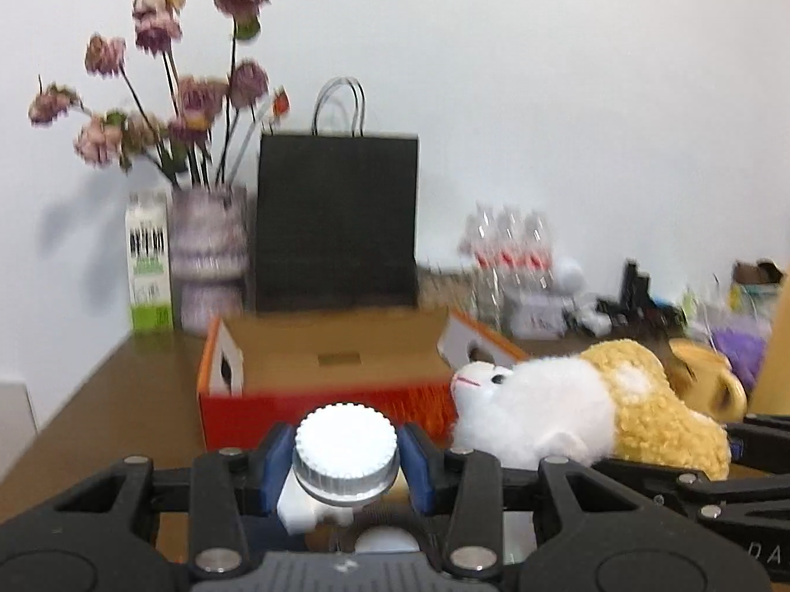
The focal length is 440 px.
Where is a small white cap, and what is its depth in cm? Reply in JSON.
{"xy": [346, 463], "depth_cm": 12.7}
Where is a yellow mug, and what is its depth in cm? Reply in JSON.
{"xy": [703, 378], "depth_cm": 40.5}
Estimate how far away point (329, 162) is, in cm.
64.5
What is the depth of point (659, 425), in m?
0.141
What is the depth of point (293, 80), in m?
0.688
